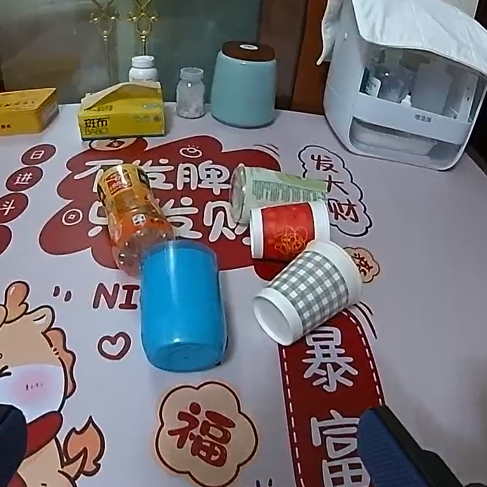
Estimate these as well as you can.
**Question:** To centre the white cloth-covered appliance at 407,77, which direction would be productive to pan, right or left?
**Answer:** Right

**Question:** If you guide a person facing the camera toward the orange plastic bottle at 131,217 by clock directions, with 12 straight ahead, is it closer to 3 o'clock or 9 o'clock?
**Answer:** 3 o'clock

**Question:** Which side of the white cloth-covered appliance at 407,77 do I nudge, right or left, so it ends up farther from the middle of the image?
**Answer:** Left

**Question:** If a hand at the photo's centre retreats from the yellow tin at 4,112, does it go left or right?
**Answer:** Right

**Question:** If the items were listed from top to bottom as they appear in the image, would the white cloth-covered appliance at 407,77 come after the green-printed cup at 277,192?
**Answer:** No

**Question:** If you slide a sheet of paper up over the printed photo from its bottom edge, which of the teal canister at 245,85 or the orange plastic bottle at 131,217 gets hidden first?
**Answer:** The orange plastic bottle

